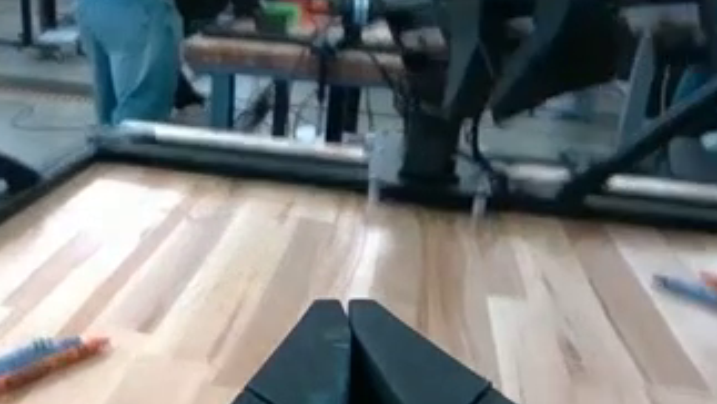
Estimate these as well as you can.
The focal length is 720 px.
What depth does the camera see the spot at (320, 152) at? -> 85.3 cm
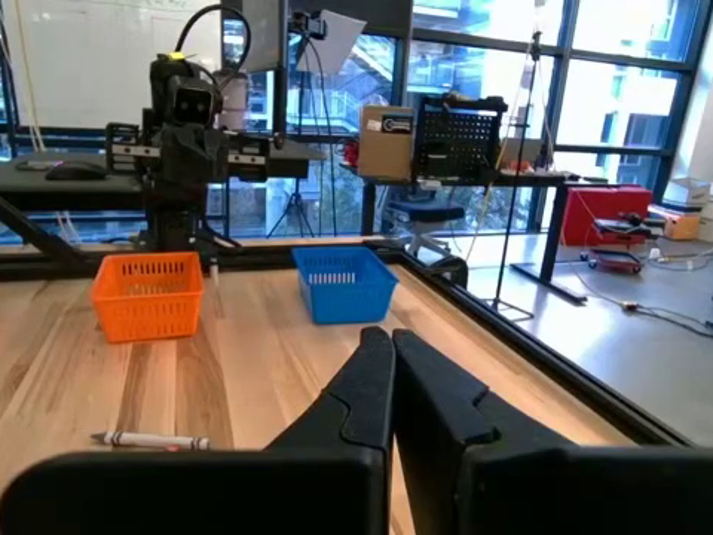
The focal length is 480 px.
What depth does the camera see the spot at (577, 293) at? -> 341.0 cm
